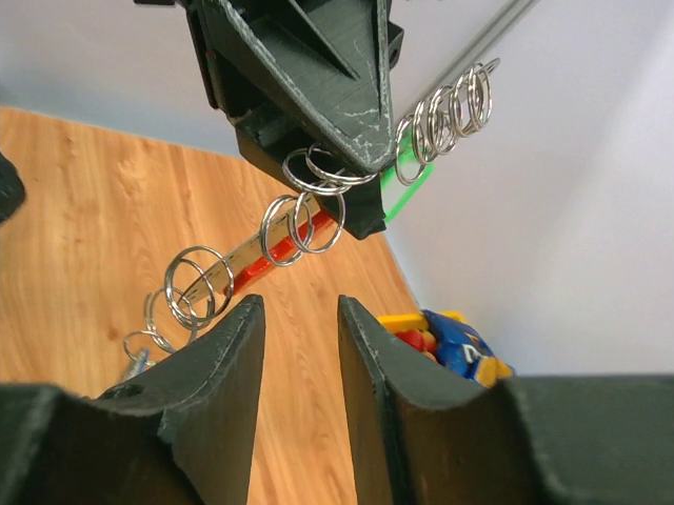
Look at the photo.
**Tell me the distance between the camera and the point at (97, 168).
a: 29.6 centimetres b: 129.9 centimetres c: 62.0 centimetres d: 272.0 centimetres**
c

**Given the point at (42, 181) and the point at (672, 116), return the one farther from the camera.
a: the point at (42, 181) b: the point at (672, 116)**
b

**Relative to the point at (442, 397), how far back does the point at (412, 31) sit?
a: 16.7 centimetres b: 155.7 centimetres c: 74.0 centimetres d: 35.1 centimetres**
c

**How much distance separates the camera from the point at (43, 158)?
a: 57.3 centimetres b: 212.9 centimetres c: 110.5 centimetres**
a

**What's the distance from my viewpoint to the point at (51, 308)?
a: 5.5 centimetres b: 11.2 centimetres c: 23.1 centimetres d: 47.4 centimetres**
d

